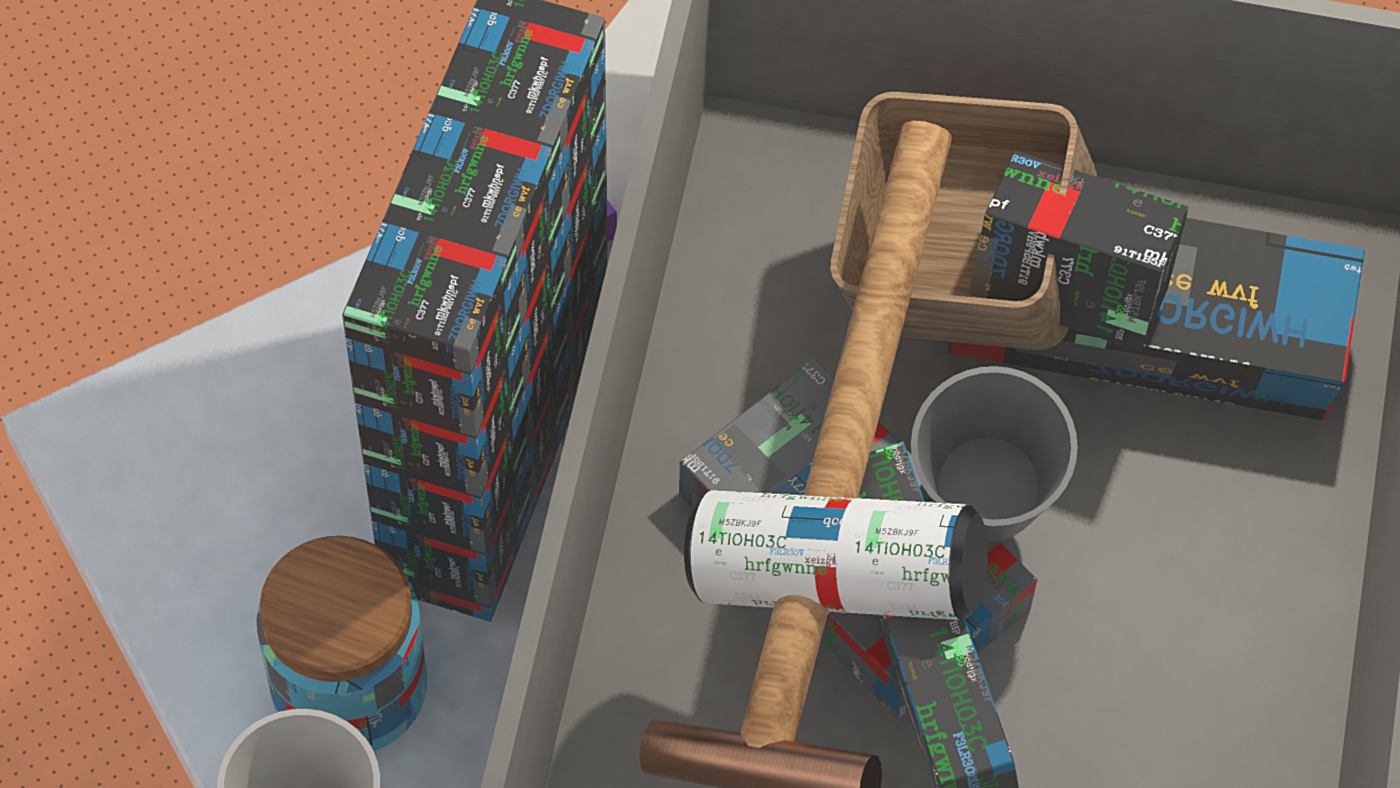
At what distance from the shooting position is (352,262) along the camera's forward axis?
1893 millimetres

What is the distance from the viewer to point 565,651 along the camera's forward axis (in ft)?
5.68

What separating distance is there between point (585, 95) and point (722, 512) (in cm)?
20.3

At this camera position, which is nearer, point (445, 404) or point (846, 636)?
point (445, 404)

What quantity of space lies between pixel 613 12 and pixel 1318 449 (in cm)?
99.2

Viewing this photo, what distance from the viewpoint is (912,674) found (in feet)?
5.38

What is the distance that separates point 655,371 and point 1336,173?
375 millimetres

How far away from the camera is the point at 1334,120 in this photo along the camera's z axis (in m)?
1.85

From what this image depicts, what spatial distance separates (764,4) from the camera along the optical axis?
1858 mm

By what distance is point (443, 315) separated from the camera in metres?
1.56

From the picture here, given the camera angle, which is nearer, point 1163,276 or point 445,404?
point 445,404

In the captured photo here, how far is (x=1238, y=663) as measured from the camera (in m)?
1.79

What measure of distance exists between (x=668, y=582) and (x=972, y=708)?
0.755 ft

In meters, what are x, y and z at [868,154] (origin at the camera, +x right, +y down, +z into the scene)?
(0.084, -0.120, 1.792)

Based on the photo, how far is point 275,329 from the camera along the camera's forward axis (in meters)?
1.87

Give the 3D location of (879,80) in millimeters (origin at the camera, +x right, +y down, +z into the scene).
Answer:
(95, -166, 1899)

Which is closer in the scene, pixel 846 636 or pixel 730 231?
pixel 846 636

